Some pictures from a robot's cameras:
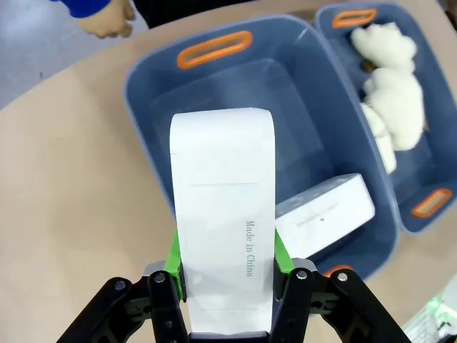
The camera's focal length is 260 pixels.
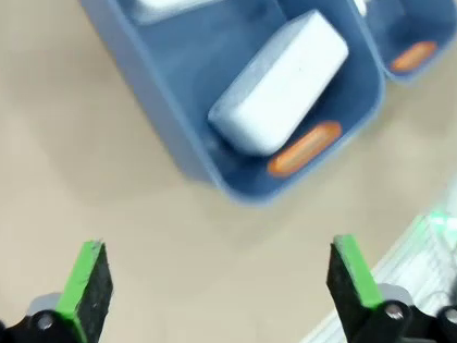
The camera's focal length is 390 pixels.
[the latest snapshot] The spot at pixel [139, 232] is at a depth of 349 mm.
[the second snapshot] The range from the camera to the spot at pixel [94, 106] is 321 mm.
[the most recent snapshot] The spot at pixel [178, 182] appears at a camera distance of 362 mm.
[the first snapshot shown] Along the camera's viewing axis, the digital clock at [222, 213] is 112 mm out.
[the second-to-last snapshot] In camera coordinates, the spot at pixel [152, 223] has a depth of 291 mm.
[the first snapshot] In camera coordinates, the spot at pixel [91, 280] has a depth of 277 mm.
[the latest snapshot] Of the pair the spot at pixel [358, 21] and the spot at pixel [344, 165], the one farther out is the spot at pixel [344, 165].
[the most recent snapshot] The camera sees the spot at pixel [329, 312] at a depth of 467 mm.
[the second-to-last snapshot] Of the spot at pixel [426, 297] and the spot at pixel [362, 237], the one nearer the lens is the spot at pixel [362, 237].
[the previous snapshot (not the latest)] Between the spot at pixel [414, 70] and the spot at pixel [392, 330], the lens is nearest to the spot at pixel [392, 330].
